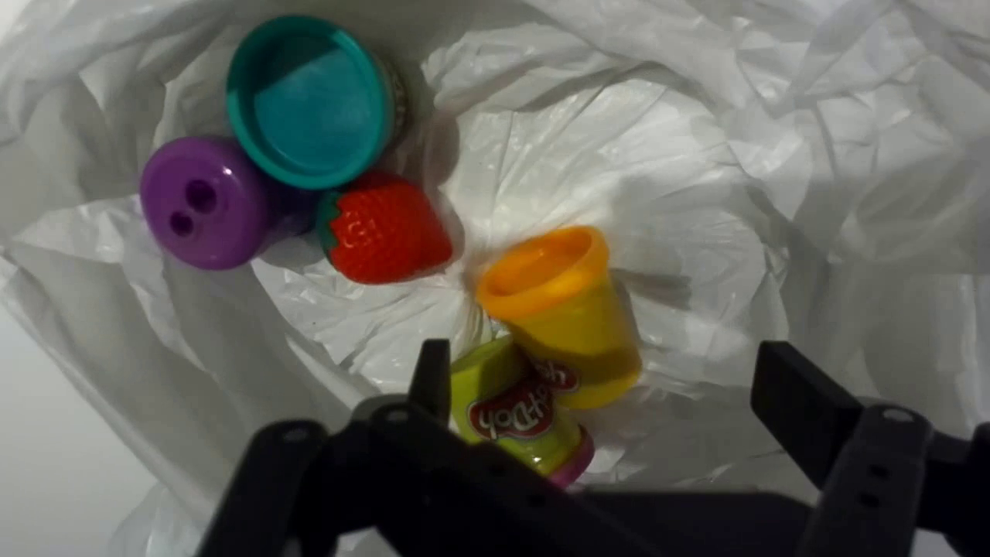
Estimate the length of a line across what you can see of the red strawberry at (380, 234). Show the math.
True span ≈ 4.2 cm
Edges: (332, 264), (430, 204)
Span in pixels = sqrt((430 - 332)^2 + (264 - 204)^2) = 115 px
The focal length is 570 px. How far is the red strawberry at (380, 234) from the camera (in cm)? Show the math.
Distance = focal length * true span / span in pixels = 570 * 4.2 / 115 = 20.8 cm
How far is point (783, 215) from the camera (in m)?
0.206
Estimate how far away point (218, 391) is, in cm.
20.1
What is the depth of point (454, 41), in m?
0.198
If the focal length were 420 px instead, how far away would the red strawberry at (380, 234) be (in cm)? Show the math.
Distance = focal length * true span / span in pixels = 420 * 4.2 / 115 = 15.3 cm
